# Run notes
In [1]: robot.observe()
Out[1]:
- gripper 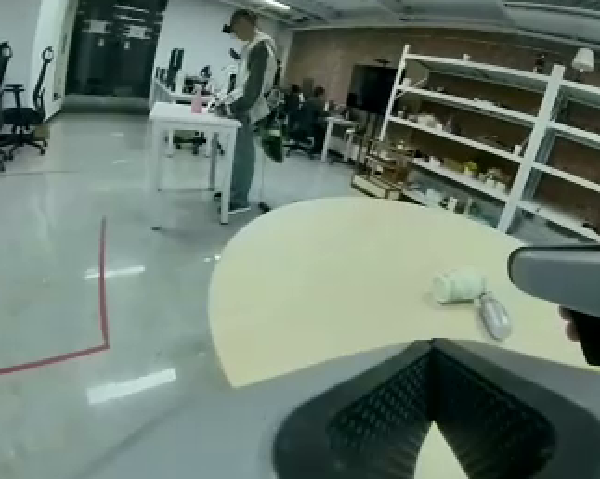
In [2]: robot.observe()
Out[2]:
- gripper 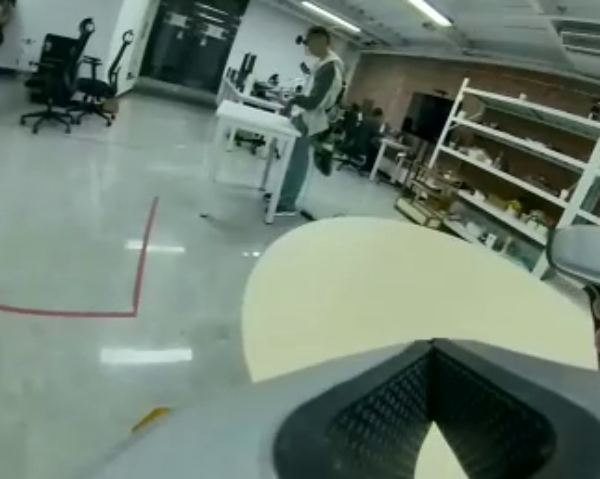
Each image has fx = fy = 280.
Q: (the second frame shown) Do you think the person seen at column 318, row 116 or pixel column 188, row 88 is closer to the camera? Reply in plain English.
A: The person seen at column 318, row 116 is closest.
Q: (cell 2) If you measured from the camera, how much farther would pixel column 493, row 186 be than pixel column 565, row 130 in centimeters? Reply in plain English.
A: Looks like 90cm.
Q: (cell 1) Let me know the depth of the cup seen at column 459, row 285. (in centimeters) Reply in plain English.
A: The depth is 47cm.
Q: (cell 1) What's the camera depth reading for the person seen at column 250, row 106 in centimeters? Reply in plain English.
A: Roughly 204cm from the viewpoint.
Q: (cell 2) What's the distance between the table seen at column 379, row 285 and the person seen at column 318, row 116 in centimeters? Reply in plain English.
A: It's about 185cm.
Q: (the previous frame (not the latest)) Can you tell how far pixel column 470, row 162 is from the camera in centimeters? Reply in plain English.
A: 265cm, roughly.
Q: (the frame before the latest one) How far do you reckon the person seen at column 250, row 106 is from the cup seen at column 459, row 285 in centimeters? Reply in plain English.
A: I get 201cm.
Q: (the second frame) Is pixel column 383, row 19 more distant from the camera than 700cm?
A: No
